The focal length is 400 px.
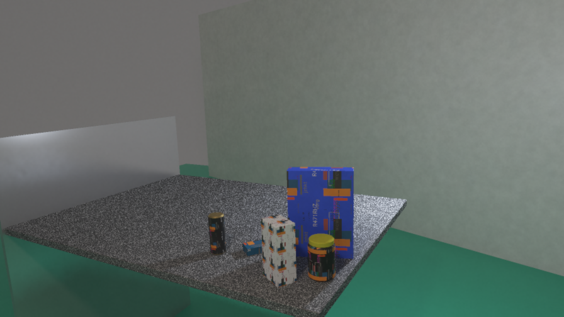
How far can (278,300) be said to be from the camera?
1031 millimetres

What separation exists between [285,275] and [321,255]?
11.5 centimetres

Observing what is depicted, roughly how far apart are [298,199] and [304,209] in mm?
41

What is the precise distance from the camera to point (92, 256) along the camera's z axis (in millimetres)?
1379

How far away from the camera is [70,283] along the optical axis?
191.9 centimetres

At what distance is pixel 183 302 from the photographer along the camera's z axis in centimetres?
264.2

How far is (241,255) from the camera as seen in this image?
4.308 ft

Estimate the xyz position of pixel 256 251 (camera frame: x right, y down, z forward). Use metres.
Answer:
(-0.084, 0.307, 1.313)

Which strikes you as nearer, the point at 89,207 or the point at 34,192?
the point at 34,192

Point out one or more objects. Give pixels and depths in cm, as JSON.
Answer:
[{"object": "jar", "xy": [321, 257], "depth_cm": 109.9}, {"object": "can", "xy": [217, 233], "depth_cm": 130.1}, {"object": "box", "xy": [279, 250], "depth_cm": 107.9}]

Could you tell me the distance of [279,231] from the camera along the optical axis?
1.07 metres

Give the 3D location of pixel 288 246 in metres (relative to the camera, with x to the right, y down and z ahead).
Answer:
(0.018, 0.242, 1.093)

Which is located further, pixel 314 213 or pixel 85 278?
pixel 85 278

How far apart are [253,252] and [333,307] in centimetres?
153.6

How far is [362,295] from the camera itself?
2745 millimetres

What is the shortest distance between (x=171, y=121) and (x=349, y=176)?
154.1 cm

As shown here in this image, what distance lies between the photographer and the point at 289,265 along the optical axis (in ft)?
3.62

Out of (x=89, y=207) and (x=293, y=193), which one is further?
(x=89, y=207)
